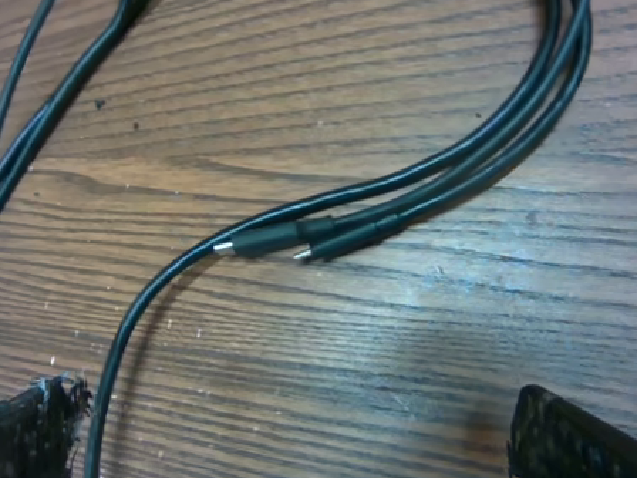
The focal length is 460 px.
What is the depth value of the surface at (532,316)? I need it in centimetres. About 13.8 centimetres.
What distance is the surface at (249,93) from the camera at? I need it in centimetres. Somewhere near 18.2 centimetres.
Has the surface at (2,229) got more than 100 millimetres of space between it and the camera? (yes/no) yes
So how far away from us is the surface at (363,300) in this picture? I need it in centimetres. The depth is 15.2 centimetres.
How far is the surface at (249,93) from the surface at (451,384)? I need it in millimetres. Just about 129 millimetres.
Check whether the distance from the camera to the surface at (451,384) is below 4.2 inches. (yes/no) no
